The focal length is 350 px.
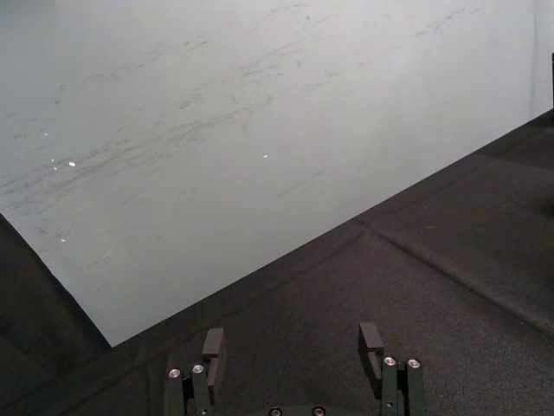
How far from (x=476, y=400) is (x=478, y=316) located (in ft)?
0.302

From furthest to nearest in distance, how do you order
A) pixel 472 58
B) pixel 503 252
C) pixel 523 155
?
pixel 472 58 > pixel 523 155 > pixel 503 252

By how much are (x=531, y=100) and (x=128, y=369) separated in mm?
976

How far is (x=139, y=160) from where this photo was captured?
63.1cm

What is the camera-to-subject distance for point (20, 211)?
0.623m

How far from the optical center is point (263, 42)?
0.608 meters

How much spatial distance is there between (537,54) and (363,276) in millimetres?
675

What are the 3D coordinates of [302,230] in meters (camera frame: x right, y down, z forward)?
(0.046, 0.047, 0.707)

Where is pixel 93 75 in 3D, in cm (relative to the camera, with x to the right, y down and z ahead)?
(-32.9, -23.3, 59.9)

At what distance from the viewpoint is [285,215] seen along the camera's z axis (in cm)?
69.2

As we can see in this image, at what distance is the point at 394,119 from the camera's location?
688 millimetres

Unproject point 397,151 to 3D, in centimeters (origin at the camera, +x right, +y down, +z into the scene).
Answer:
(24.4, -11.8, 71.2)

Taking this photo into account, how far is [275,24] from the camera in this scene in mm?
604

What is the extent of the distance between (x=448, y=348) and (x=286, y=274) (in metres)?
0.288

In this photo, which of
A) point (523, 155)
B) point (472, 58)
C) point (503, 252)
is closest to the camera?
point (503, 252)

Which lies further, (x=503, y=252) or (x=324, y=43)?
(x=324, y=43)

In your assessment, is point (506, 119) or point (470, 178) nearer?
point (470, 178)

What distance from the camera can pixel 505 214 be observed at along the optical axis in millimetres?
437

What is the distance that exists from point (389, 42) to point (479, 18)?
0.649 feet

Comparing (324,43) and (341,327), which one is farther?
(324,43)

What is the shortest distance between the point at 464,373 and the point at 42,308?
2.203ft

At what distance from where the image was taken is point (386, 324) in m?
0.376

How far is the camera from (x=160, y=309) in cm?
69.5
